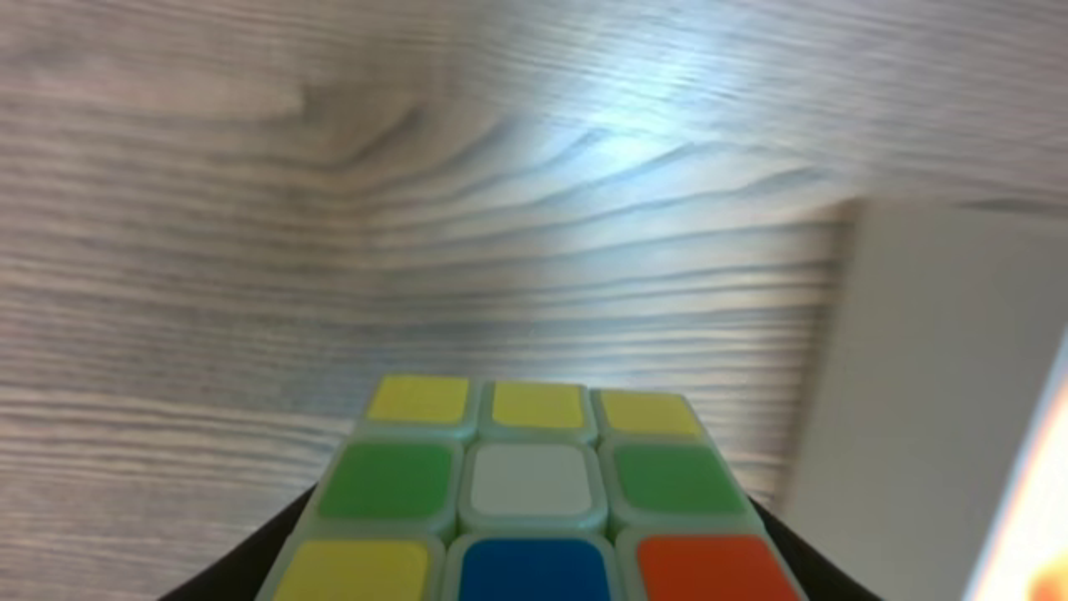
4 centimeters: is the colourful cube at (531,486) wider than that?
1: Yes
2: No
2

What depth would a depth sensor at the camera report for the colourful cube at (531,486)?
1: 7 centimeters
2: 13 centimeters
1

